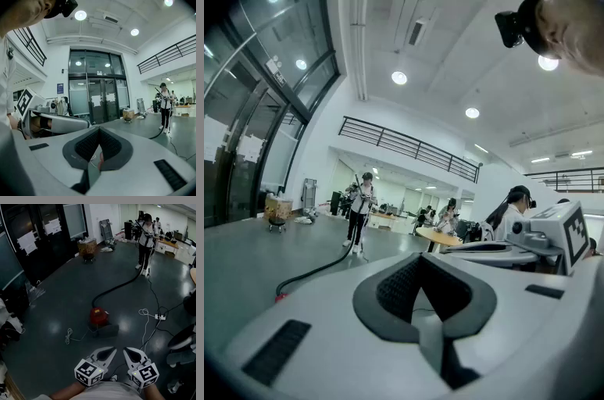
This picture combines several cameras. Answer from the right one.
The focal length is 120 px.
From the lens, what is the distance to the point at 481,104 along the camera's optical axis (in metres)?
3.580

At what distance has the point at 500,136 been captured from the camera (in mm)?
4658

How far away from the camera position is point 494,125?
425.3 centimetres

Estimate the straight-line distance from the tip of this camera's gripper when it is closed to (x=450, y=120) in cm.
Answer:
644.0

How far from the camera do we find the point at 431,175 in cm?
482.5

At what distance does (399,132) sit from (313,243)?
4.846 metres

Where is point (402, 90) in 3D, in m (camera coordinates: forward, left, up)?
(3.907, 0.192, 4.627)

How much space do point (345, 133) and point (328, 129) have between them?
3.211ft

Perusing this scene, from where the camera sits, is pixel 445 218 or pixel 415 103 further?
pixel 415 103

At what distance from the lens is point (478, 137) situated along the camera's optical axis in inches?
206.97

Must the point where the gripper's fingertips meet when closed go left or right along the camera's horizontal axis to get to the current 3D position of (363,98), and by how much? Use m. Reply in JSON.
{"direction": "left", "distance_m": 1.941}

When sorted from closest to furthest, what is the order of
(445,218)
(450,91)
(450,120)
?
1. (445,218)
2. (450,91)
3. (450,120)

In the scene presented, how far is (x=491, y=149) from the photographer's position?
17.765 feet

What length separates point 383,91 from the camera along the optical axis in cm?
402.3

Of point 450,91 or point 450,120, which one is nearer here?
point 450,91

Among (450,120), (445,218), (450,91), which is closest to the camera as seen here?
(445,218)

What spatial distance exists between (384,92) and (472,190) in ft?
20.022

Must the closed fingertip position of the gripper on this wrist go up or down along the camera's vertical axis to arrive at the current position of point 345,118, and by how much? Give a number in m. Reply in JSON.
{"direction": "up", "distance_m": 3.377}

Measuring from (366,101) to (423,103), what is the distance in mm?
2586

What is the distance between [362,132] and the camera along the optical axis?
434.8 cm

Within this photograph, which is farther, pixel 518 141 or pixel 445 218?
pixel 518 141

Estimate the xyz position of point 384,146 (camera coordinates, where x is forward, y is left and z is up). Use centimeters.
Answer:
(451.7, 80.3, 214.8)

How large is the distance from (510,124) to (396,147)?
5718mm

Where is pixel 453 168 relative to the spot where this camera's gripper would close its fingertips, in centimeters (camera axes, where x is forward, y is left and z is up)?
(494.7, -226.3, 154.1)

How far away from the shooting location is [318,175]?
12.505 ft

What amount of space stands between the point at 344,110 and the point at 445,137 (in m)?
4.582

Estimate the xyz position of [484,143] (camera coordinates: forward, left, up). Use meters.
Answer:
(5.346, -4.509, 3.264)
